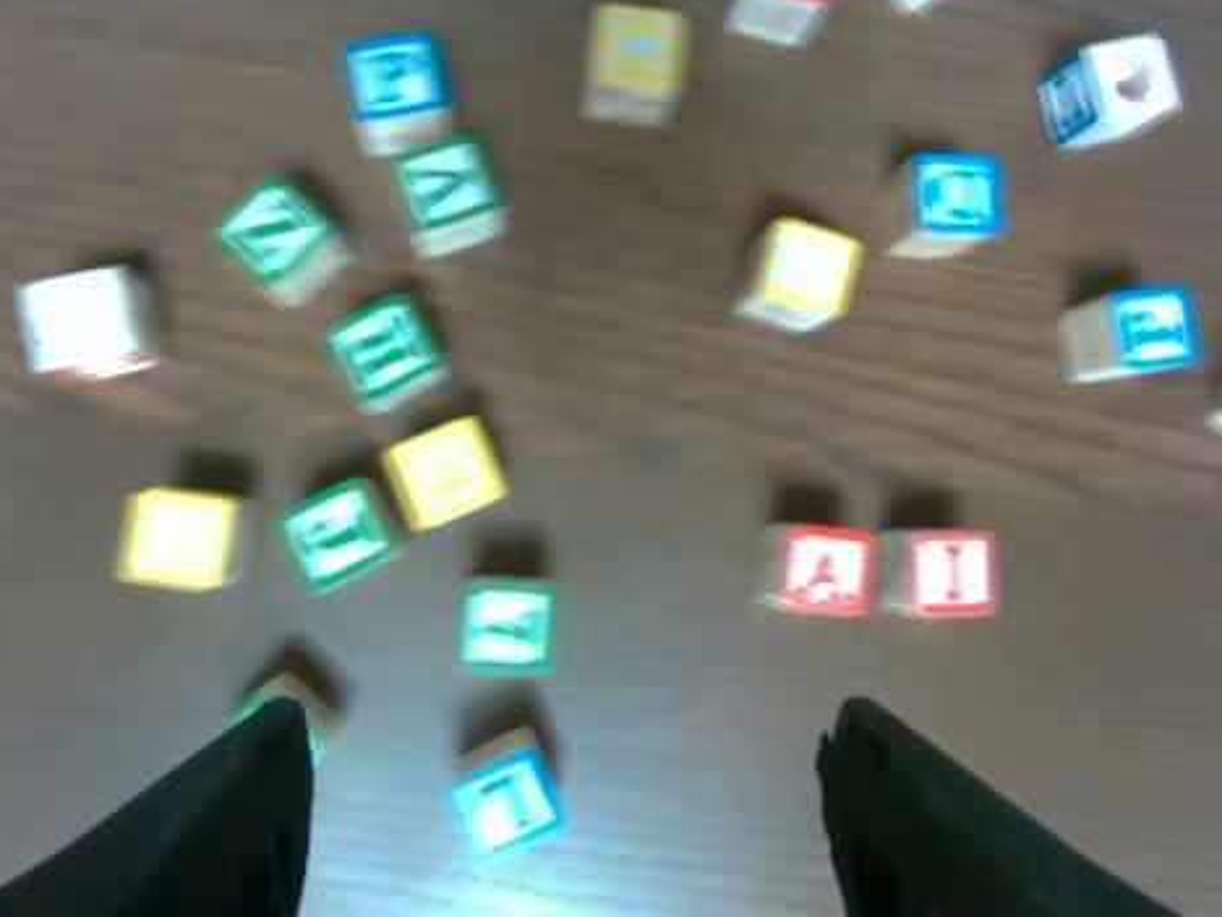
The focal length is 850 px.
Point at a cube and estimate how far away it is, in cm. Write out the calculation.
Pixel: (641, 37)
Endpoints: (590, 60), (683, 70)
Apparent size = sqrt((683 - 590)**2 + (70 - 60)**2) = 94 px
Real size ~ 3.4 cm
Distance = focal length * real size / apparent size = 850 * 3.4 / 94 = 30.7 cm
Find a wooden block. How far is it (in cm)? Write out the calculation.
Pixel: (808, 254)
Endpoints: (784, 330), (818, 228)
Apparent size = sqrt((818 - 784)**2 + (330 - 228)**2) = 108 px
Real size ~ 3.9 cm
Distance = focal length * real size / apparent size = 850 * 3.9 / 108 = 30.7 cm
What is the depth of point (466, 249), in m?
0.326
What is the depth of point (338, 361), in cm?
31.9
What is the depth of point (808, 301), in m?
0.304
